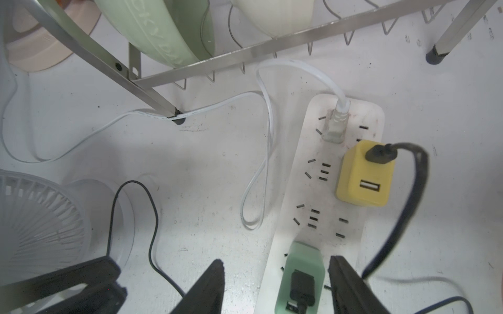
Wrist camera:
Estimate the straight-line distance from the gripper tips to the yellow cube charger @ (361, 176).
Around 9.1 cm, I'd say.
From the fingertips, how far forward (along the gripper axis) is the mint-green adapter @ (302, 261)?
I'd say 3.0 cm.
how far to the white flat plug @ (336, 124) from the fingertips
Close to 13.7 cm.
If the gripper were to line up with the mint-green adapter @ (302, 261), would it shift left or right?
Right, as far as I can tell.
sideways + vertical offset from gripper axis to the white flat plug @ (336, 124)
The in-plane displacement from the gripper axis to the white flat plug @ (336, 124) amounts to 7.2 cm to the right and 4.0 cm up.
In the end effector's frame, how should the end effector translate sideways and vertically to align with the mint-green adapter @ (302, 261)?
The gripper should go 3.0 cm to the right and 4.0 cm down.
